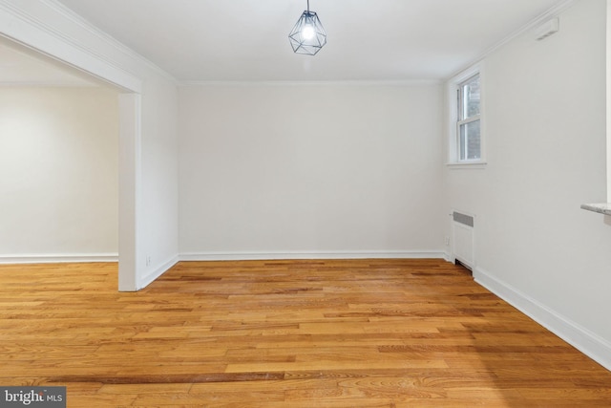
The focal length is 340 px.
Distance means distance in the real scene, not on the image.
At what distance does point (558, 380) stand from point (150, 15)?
3886mm

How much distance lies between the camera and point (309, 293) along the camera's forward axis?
11.8 feet

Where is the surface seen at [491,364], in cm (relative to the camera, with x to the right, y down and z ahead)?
(123, 106, 224)

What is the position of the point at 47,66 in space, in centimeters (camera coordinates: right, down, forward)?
(-302, -161, 394)

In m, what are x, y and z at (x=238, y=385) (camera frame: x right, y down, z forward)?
(-0.41, 1.09, 2.03)

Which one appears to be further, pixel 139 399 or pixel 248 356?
pixel 248 356

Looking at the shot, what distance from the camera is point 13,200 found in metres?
4.77

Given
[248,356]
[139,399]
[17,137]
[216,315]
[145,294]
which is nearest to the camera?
[139,399]

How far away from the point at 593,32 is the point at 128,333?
405 centimetres

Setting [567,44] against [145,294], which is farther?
[145,294]

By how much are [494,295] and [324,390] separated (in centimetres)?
236

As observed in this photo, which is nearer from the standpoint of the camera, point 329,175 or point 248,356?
point 248,356

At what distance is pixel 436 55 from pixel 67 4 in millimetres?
3502

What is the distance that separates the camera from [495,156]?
3.48 metres

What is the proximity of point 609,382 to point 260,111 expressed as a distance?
447cm

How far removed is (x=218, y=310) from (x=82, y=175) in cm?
321

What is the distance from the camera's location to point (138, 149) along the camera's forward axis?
368 cm

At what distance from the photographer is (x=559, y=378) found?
2.07 metres

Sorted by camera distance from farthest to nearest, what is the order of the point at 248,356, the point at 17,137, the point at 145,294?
the point at 17,137 → the point at 145,294 → the point at 248,356

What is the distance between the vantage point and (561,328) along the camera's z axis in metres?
2.58

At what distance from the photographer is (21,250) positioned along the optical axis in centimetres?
480

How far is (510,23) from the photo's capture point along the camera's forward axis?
2.95m

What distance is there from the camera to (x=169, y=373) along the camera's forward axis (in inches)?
85.4
